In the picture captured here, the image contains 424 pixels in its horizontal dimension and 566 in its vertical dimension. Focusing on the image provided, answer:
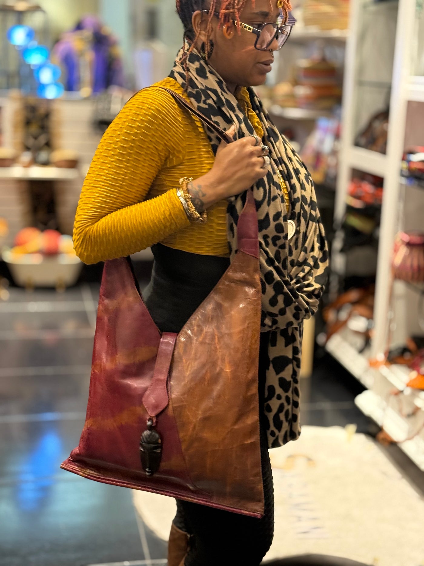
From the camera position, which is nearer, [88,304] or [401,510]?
[401,510]

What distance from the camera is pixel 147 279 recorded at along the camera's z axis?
5.22m

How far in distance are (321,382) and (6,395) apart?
150 cm

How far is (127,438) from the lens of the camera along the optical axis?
116cm

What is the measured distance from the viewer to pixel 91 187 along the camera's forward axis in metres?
1.12

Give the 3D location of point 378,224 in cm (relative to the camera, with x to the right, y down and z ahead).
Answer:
(75, -26, 313)

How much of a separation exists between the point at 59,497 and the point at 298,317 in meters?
1.47

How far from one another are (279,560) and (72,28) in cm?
494

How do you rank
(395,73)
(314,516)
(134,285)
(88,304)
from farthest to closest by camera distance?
(88,304) → (395,73) → (314,516) → (134,285)

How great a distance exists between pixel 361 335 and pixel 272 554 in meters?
1.46

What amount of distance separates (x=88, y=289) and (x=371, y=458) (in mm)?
2903

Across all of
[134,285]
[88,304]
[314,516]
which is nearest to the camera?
[134,285]

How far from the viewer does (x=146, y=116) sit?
110 cm

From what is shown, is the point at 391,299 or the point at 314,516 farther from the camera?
the point at 391,299

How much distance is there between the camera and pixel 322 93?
3881 millimetres

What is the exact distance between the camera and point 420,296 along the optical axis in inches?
110

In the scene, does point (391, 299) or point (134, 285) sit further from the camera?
point (391, 299)

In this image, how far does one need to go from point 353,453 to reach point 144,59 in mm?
3973

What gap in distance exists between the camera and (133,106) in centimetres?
111

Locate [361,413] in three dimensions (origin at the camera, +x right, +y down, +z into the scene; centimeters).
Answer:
(66, 58, 308)

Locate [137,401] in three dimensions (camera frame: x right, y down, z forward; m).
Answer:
(-0.12, 0.20, 1.15)

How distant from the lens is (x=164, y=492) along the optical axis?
1164 millimetres

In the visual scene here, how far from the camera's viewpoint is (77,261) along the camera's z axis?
493cm
